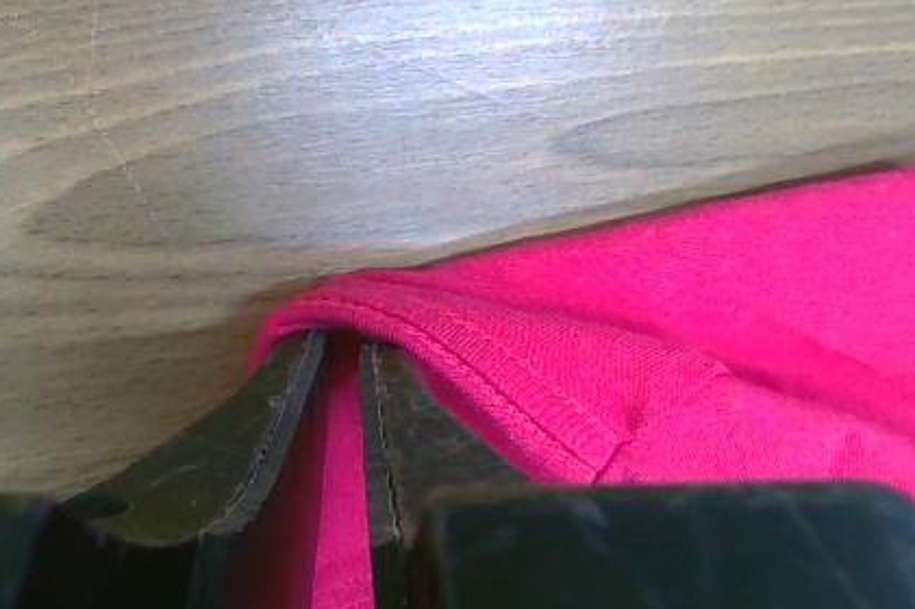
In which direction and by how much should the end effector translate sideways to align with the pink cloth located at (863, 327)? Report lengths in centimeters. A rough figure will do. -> 11 centimeters right
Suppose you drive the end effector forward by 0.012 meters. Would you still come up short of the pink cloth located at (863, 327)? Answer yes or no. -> Yes
